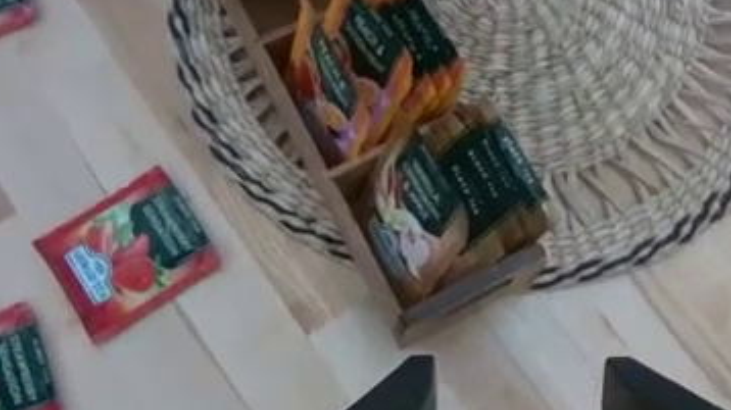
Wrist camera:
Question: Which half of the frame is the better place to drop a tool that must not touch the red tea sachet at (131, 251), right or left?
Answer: right

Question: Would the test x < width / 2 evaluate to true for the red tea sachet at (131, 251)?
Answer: yes

